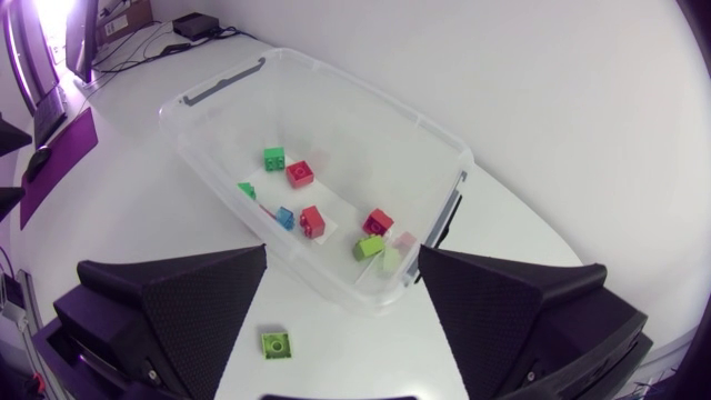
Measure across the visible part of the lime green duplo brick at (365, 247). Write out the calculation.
Actual size ≈ 3.9 cm
Opposite edges: (354, 252), (383, 241)
Apparent size = √((383 − 354)² + (252 − 241)²) = 31 px
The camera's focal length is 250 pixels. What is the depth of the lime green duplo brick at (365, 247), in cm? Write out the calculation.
Distance = focal length × actual size / apparent size = 250 × 3.9 / 31 = 31.5 cm
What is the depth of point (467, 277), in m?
0.067
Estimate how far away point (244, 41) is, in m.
0.671
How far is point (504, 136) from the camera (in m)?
0.418
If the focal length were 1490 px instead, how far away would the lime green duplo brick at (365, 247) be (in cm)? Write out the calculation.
Distance = focal length × actual size / apparent size = 1490 × 3.9 / 31 = 187.5 cm
